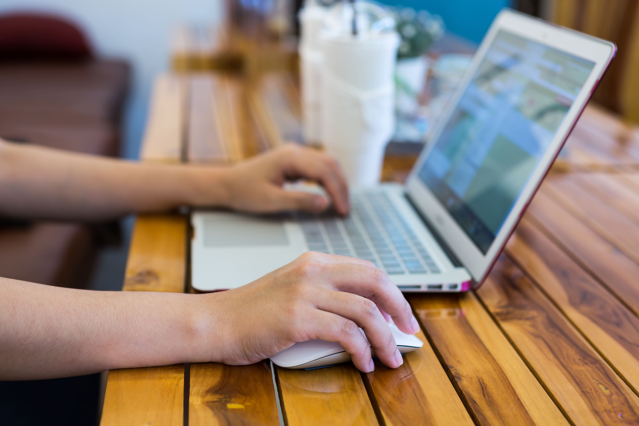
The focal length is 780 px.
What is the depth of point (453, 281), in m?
0.629
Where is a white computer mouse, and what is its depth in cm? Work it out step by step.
Position in the image: (333, 351)
Edge pixels: (271, 360), (423, 342)
Size in pixels = √((423 - 271)² + (360 - 342)²) = 153 px
Real size ≈ 10.8 cm
Depth = focal length × real size / size in pixels = 780 × 10.8 / 153 = 55.1 cm
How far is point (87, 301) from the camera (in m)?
0.557
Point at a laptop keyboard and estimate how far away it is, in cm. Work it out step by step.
Position in the image: (372, 236)
Edge pixels: (301, 221), (438, 268)
Size in pixels = √((438 - 301)² + (268 - 221)²) = 145 px
Real size ≈ 13.0 cm
Depth = focal length × real size / size in pixels = 780 × 13.0 / 145 = 69.9 cm
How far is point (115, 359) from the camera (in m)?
0.544
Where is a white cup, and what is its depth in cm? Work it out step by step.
Position in the image: (358, 101)
Edge pixels: (357, 184), (358, 37)
Size in pixels = √((358 - 357)² + (184 - 37)²) = 147 px
Real size ≈ 15.5 cm
Depth = focal length × real size / size in pixels = 780 × 15.5 / 147 = 82.2 cm
